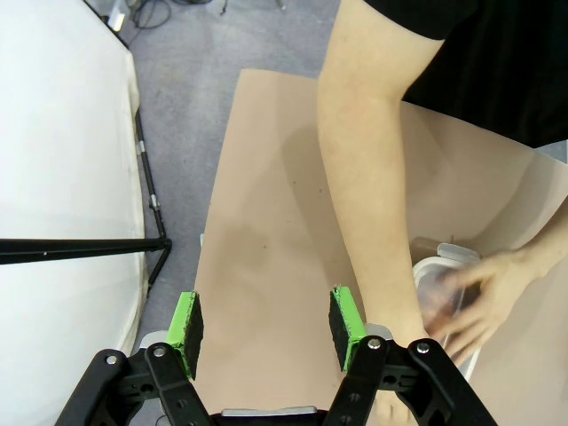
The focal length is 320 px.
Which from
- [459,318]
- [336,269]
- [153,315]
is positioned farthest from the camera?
[153,315]

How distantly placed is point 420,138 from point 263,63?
144.6 centimetres

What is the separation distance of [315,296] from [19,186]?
0.853 metres

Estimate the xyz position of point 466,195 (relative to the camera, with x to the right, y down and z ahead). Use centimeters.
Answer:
(26.5, -3.4, 39.7)

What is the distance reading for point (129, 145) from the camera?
152.6cm

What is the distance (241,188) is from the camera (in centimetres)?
39.9

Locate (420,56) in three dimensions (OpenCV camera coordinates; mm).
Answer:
(111, -127, 212)

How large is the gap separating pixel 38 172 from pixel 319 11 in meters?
1.697

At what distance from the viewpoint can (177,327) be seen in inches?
4.46

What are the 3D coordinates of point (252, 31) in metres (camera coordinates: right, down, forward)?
(-0.142, -1.084, 1.635)

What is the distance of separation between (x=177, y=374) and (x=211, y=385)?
350 millimetres

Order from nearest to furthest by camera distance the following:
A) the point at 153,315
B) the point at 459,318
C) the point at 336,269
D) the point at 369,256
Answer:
the point at 369,256, the point at 459,318, the point at 336,269, the point at 153,315

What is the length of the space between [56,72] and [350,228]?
46.23 inches

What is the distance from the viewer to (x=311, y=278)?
0.391m

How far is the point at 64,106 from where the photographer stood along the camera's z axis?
95.1 centimetres

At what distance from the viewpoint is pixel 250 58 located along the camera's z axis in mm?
1620

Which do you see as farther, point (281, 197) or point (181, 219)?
point (181, 219)

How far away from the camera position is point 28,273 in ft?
2.390

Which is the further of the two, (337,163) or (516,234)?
(516,234)

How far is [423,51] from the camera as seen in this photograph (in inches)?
8.24

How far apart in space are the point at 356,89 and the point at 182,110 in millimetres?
1557

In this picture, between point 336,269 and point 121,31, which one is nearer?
point 336,269

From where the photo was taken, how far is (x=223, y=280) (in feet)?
1.286
